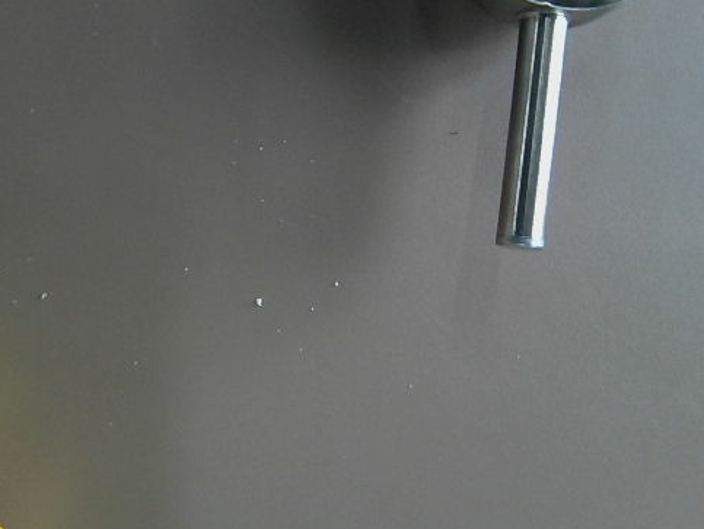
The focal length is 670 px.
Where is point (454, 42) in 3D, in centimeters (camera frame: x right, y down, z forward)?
(4.7, -10.3, 31.5)

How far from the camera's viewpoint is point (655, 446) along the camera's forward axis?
1.140 feet

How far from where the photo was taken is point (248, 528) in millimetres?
326

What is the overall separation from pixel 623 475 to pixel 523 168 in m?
0.178

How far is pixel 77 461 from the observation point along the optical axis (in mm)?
313

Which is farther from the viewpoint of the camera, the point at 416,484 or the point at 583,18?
the point at 416,484

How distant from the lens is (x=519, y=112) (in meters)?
0.275

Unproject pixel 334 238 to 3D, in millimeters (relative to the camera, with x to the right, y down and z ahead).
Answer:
(-8, -12, 317)

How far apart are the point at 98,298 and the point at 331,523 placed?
157mm

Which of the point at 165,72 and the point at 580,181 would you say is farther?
the point at 580,181

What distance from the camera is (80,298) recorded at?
1.004ft

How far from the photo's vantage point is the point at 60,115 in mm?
297

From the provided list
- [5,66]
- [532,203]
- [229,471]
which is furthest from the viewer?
[229,471]

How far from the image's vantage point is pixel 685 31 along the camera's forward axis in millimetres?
328

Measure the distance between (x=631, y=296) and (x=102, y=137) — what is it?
26.3 centimetres

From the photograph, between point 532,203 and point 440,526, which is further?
point 440,526

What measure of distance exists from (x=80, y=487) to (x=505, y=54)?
0.938ft

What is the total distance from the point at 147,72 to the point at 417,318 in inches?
6.65

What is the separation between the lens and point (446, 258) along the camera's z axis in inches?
12.80

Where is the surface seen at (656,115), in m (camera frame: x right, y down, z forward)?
(0.146, -0.072, 0.330)

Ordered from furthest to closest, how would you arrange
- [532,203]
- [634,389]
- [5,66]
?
[634,389] → [5,66] → [532,203]

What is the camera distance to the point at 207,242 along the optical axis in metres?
0.310

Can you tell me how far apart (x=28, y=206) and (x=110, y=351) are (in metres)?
0.076
